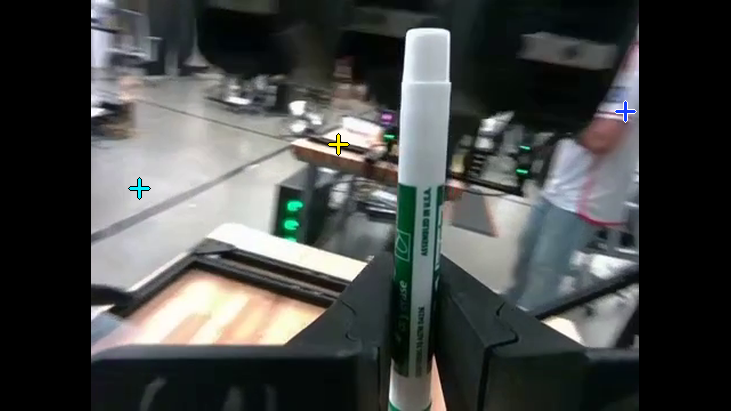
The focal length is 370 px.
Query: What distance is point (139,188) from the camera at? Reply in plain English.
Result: 3.41 m.
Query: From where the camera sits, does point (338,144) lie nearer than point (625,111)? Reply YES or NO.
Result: NO
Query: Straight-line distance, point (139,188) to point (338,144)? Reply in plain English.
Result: Just about 2.24 m.
